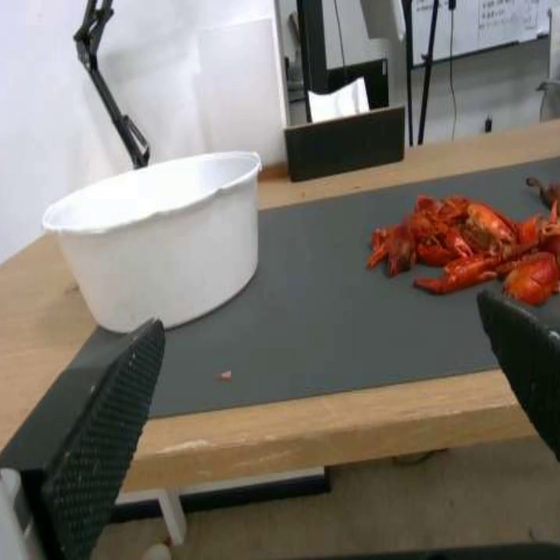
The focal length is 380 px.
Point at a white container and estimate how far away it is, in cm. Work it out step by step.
Position in the image: (161, 233)
Edge pixels: (71, 273), (257, 217)
Size in pixels = √((257 − 71)² + (273 − 217)²) = 194 px
Actual size ≈ 18.9 cm
Distance from the camera = focal length × actual size / size in pixels = 380 × 18.9 / 194 = 37.0 cm
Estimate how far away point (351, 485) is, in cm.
121.9
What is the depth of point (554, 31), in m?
2.06
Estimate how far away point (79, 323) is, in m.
0.42
